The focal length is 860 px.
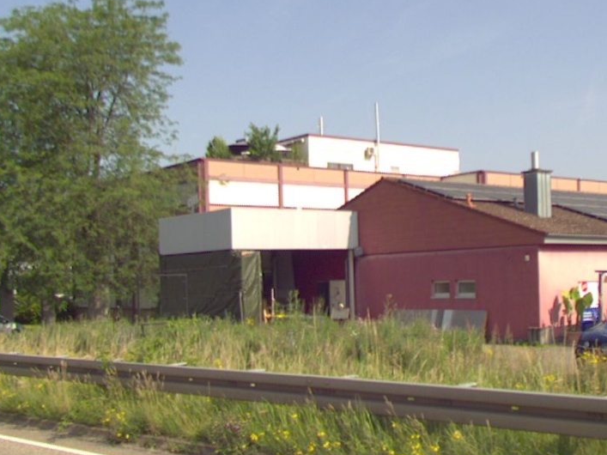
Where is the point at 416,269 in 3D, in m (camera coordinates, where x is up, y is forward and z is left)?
(-1.54, 32.57, -4.36)

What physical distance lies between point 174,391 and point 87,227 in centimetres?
3581

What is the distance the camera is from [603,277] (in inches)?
1183

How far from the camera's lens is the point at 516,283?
2858cm

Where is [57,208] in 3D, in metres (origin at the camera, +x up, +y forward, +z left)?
(0.81, 39.75, 11.23)

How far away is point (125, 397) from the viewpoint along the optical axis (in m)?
10.2

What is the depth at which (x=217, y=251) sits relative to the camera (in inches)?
1286

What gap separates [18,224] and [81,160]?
200 inches

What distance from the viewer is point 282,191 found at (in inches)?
2089

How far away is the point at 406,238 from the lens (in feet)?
108

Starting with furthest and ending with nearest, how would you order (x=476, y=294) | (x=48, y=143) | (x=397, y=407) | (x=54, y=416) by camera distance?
(x=48, y=143) > (x=476, y=294) > (x=54, y=416) > (x=397, y=407)

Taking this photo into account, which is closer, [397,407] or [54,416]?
[397,407]

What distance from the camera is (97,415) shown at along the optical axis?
32.4ft

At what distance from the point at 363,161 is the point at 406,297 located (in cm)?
2992

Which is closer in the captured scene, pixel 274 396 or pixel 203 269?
pixel 274 396

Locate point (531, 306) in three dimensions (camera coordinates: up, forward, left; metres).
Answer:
(-2.57, 28.13, -7.59)

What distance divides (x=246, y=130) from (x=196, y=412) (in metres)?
48.2

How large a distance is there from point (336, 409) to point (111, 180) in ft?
109

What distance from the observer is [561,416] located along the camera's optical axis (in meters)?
6.07

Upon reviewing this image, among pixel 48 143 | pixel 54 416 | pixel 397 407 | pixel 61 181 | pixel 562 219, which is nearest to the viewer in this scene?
pixel 397 407

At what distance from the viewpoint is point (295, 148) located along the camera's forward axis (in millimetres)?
60264

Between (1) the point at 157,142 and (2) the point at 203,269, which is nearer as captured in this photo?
(2) the point at 203,269

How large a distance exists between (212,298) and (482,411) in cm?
2702
